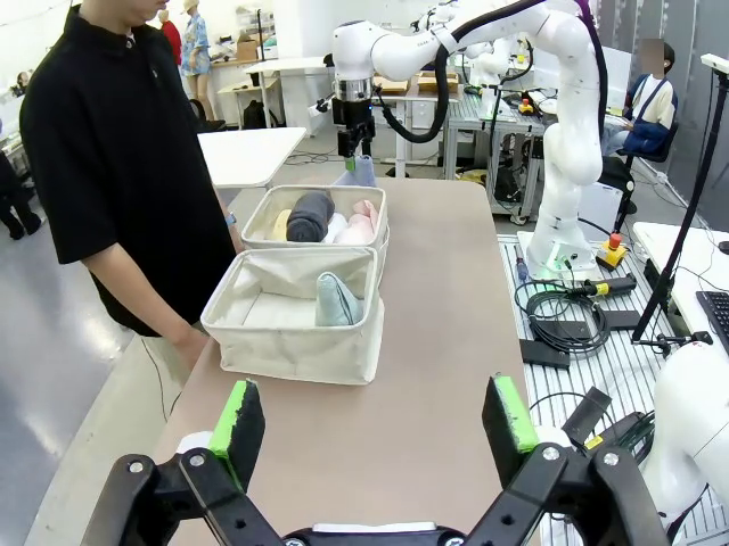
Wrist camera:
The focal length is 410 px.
The depth of the spot at pixel (144, 284) is 0.71 m.
The distance between the camera and the spot at pixel (656, 142) comes out to 2.32 m.
Between the spot at pixel (226, 104) and the spot at pixel (628, 197), the one that lies farther from the camera is the spot at pixel (226, 104).
Along the camera's viewing axis, the spot at pixel (369, 91) is 0.86 m out.
Relative to the camera, the spot at pixel (82, 338) sits at a depth of 1.97 m.
Looking through the camera, the spot at pixel (390, 191) is about 1.21 m away.
